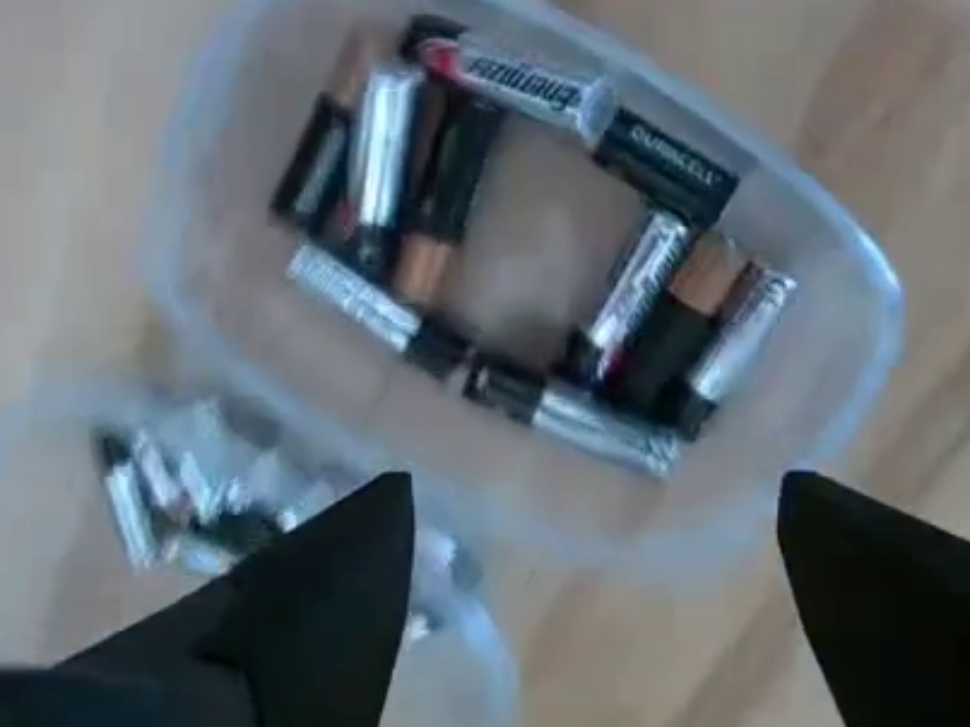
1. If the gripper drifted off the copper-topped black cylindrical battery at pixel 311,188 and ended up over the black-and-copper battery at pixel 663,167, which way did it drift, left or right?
Right.
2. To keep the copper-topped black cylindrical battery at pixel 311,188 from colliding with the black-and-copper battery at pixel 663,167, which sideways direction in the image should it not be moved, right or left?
Right.
